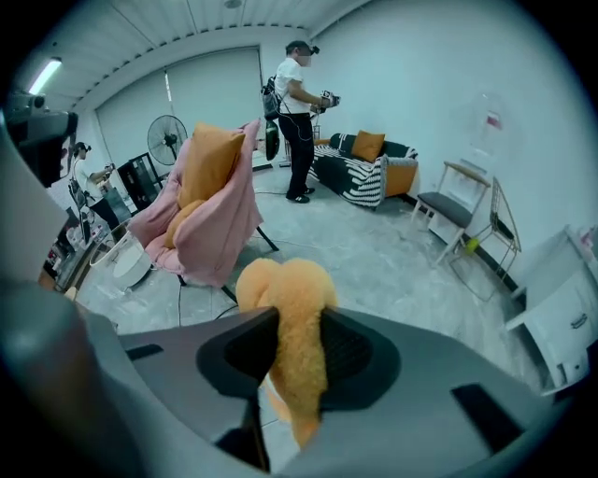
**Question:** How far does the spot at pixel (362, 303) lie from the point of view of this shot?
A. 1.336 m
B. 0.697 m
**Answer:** B

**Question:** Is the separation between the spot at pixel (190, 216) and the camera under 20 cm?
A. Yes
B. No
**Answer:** B

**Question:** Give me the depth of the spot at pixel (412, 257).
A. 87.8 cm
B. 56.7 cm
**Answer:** A

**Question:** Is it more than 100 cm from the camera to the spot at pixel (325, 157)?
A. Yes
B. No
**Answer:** A

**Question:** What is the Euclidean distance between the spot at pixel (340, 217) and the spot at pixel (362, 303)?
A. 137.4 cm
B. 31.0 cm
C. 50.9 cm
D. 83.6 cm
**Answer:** D

